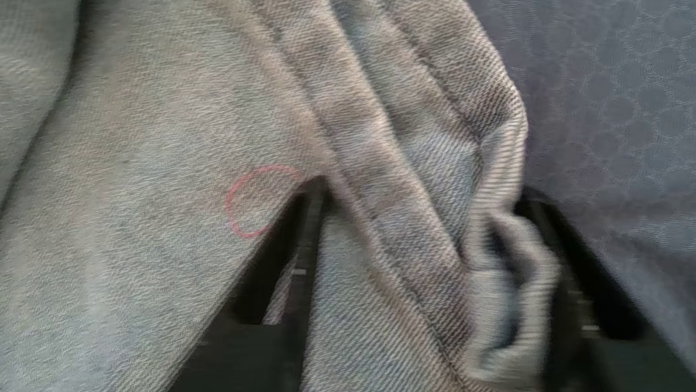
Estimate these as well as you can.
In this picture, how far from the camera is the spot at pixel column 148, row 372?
About 13.5 centimeters.

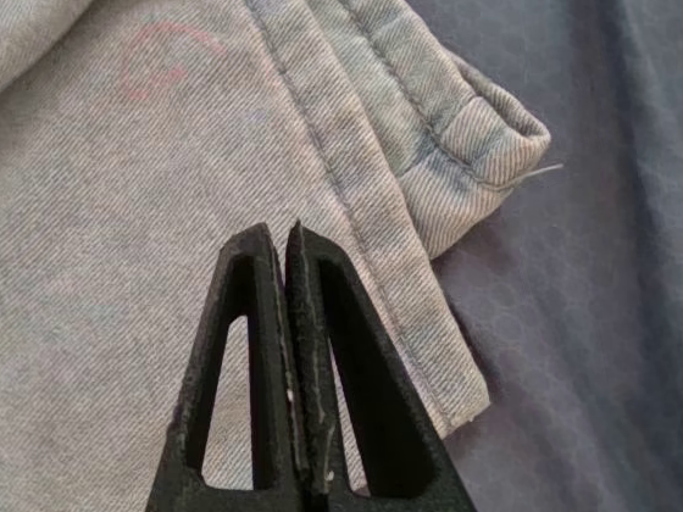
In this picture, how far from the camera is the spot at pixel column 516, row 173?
About 20.3 centimeters.

